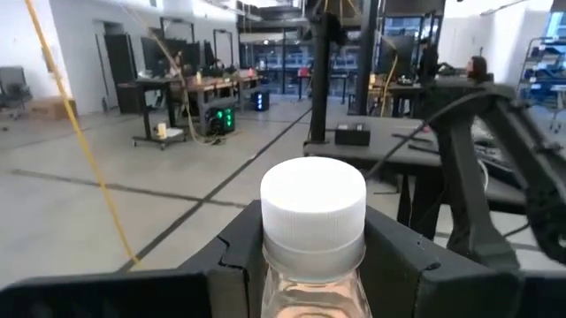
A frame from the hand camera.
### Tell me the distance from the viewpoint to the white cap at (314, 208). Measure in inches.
3.0 inches from the camera.

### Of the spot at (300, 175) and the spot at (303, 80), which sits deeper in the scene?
That's the spot at (303, 80).

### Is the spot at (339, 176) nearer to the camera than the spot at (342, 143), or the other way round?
The nearer one is the spot at (339, 176).

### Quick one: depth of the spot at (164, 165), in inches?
It's roughly 131.7 inches from the lens.

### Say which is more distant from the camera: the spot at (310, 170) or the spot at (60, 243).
Farther: the spot at (60, 243)

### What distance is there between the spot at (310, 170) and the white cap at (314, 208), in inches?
0.8 inches

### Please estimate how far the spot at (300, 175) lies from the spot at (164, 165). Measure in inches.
It comes to 139.8 inches.

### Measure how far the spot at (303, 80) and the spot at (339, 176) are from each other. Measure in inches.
About 253.8 inches.

